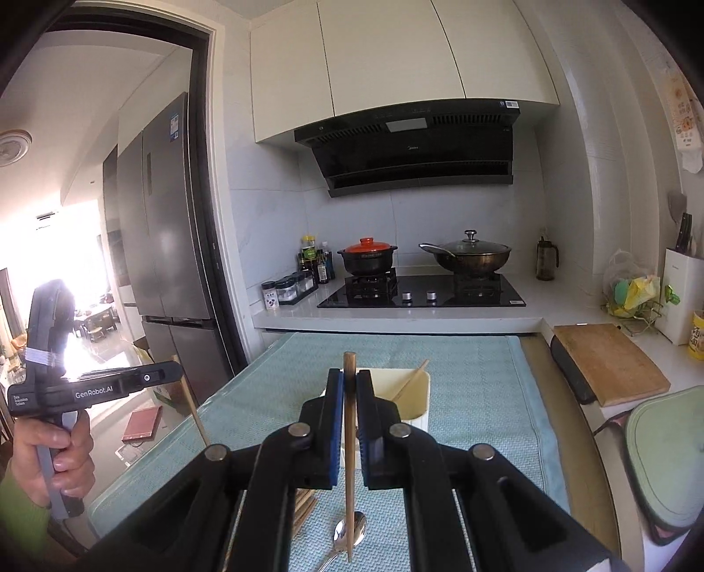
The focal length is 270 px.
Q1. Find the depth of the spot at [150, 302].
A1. 1226 mm

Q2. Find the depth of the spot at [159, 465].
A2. 371 mm

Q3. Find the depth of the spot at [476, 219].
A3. 1127 mm

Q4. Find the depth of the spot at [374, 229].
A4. 1315 mm

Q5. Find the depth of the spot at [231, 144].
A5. 841 mm

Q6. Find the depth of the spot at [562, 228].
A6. 813 mm

